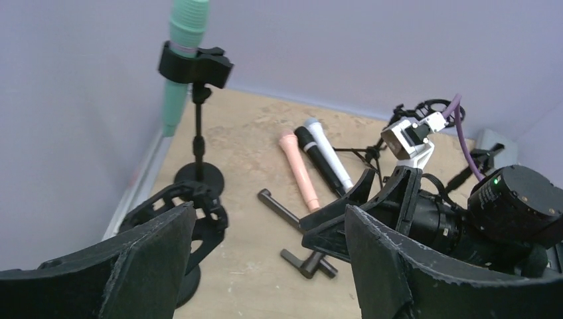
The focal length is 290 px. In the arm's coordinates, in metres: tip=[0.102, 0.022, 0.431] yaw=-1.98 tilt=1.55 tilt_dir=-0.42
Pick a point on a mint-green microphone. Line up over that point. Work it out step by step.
Mint-green microphone: at (182, 20)
Where the gripper would land: below the image
Gap right in the image ~ -0.105 m
Gap up in the image ~ 0.268 m
Image right, in the arm's axes = (cos(yaw), sin(yaw)) = (cos(-1.98), sin(-1.98)) = (-0.398, -0.917)
Image up, in the arm's axes = (-sin(yaw), cos(yaw)) = (0.917, -0.398)
Move = gap right * image right + gap up * image up = -0.105 * (-0.398, -0.917) + 0.268 * (0.917, -0.398) = (0.288, -0.010) m
Goal = tip + move = (0.102, 0.022) + (0.288, -0.010) = (0.390, 0.012) m
Length of the move = sqrt(0.288**2 + (-0.010)**2) = 0.288 m
Lined up before moving (within 0.02 m)? 0.288 >= 0.02, so no
